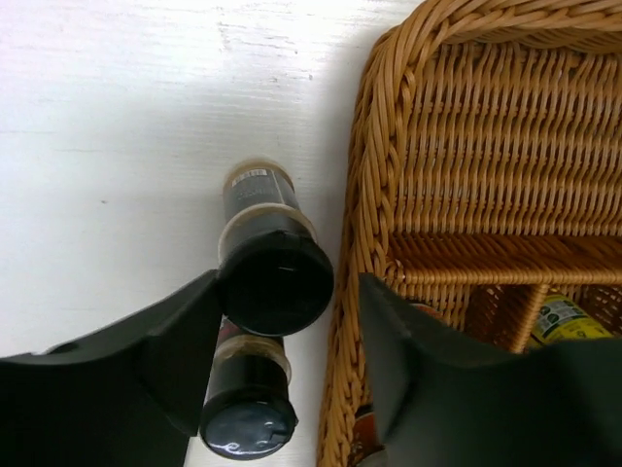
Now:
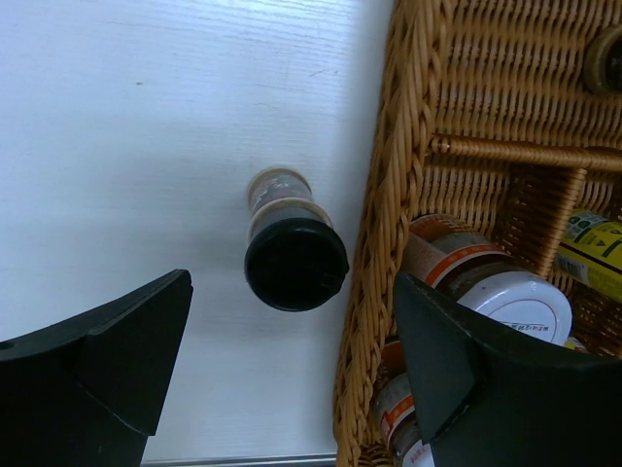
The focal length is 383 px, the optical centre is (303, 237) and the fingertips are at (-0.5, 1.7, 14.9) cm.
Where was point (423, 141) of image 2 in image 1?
[377, 273]
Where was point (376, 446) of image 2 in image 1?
out of view
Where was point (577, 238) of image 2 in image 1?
[545, 334]
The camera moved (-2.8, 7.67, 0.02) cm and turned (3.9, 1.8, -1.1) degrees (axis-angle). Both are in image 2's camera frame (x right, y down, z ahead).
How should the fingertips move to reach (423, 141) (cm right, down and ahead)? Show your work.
In image 1: (377, 273)
Lens distortion: small
Corrected for the turn = (377, 273) rotated by (-3.9, -1.8, 1.1) degrees = (364, 301)
Shift in y = 301 − 141 = 160 px
Pixels from centre = 301 − 237 = 64 px
Depth = (focal length × move down − pixels from centre × move ahead) ÷ shift = (383 × 7.67 − 64 × 0.02) ÷ 160 = (2937.61 − 1.28) ÷ 160 = 2936.33 ÷ 160 = 18.4 cm
Right of the camera = (x − centre x) × depth ÷ focal length = (423 − 303) × 18.4 ÷ 383 = 5.8 cm
Down from the camera = (y − centre y) × depth ÷ focal length = (141 − 237) × 18.4 ÷ 383 = -4.6 cm
From the fingertips = (right, down, depth) − fingertips = (5.8, -4.6, 18.4) − (-0.5, 1.7, 14.9) = (6.3, -6.3, 3.5) cm
Between the fingers? no
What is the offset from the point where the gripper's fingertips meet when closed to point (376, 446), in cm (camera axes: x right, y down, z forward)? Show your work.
In image 1: out of view, so can't triangulate
Depth by eye ≈ 32.2 cm
Right of the camera = (x − centre x) × depth ÷ focal length = (376 − 303) × 32.2 ÷ 383 = 6.1 cm
Down from the camera = (y − centre y) × depth ÷ focal length = (446 − 237) × 32.2 ÷ 383 = 17.6 cm
From the fingertips = (right, down, depth) − fingertips = (6.1, 17.6, 32.2) − (-0.5, 1.7, 14.9) = (6.6, 15.9, 17.3) cm
Between the fingers? no
